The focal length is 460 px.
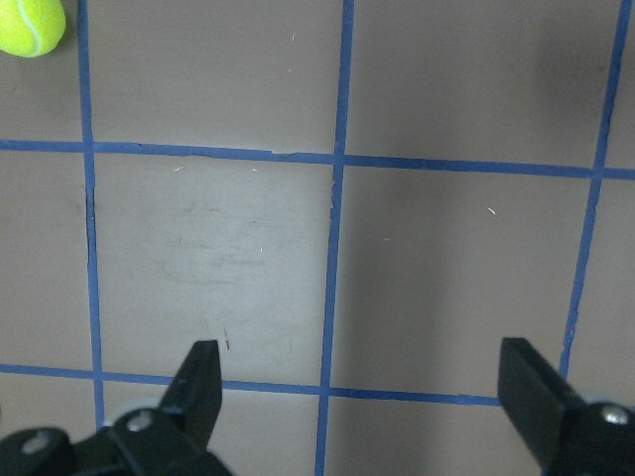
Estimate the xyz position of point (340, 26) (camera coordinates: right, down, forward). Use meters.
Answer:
(0.013, -0.187, 0.413)

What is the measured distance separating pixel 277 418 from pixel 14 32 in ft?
1.41

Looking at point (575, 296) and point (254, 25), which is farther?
point (575, 296)

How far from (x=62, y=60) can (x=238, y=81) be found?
166 millimetres

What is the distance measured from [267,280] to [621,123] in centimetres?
36.1

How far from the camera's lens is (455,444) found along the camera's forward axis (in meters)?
0.49

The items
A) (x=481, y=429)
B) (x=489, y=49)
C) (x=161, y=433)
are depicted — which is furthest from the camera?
(x=481, y=429)

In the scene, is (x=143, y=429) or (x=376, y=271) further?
(x=376, y=271)

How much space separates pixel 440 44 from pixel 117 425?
1.333 feet

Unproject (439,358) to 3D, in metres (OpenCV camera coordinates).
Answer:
(0.115, 0.124, 0.472)

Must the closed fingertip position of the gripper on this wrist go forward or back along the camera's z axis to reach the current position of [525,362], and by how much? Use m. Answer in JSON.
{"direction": "back", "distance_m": 0.034}

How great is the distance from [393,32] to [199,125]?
7.70 inches

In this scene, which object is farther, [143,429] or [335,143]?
[335,143]

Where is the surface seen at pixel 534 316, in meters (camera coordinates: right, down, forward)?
(0.207, 0.080, 0.460)

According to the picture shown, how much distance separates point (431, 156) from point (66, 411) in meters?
0.47

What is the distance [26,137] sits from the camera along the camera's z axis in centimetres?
44.4

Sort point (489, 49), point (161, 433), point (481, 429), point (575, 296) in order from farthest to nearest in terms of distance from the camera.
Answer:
1. point (481, 429)
2. point (575, 296)
3. point (489, 49)
4. point (161, 433)

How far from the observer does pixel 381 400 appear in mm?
484

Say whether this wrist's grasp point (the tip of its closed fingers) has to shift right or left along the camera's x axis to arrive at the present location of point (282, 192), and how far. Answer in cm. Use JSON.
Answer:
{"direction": "left", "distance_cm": 5.3}

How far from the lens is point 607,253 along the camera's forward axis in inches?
17.48

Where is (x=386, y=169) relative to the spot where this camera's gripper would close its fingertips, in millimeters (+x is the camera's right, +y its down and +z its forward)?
(46, -102, 277)

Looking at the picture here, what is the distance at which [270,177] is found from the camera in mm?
442

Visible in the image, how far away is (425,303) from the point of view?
0.46m

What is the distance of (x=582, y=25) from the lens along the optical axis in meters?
0.41

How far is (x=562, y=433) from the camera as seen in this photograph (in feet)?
0.35

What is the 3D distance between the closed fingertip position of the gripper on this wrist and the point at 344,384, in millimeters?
343

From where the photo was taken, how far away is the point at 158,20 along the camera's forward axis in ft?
1.37
